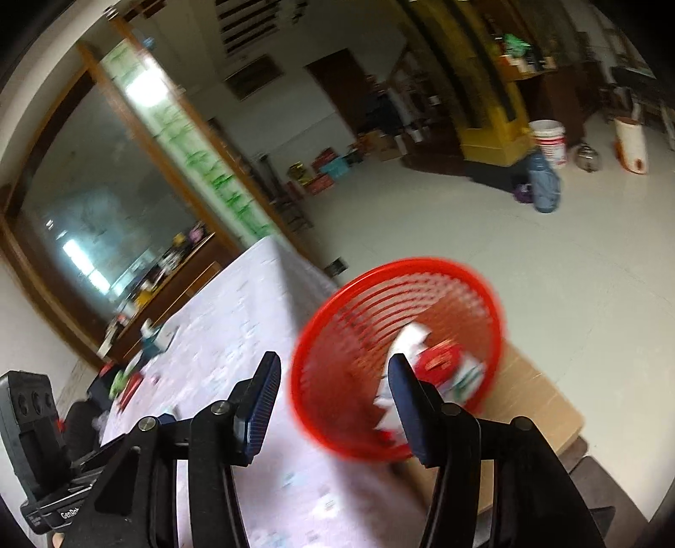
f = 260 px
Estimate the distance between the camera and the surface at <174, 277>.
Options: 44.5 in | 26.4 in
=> 44.5 in
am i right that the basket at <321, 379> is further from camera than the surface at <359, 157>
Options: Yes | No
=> No
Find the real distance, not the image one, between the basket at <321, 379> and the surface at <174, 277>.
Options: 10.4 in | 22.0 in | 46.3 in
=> 46.3 in
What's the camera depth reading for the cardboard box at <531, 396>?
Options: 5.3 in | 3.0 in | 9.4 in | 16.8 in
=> 9.4 in
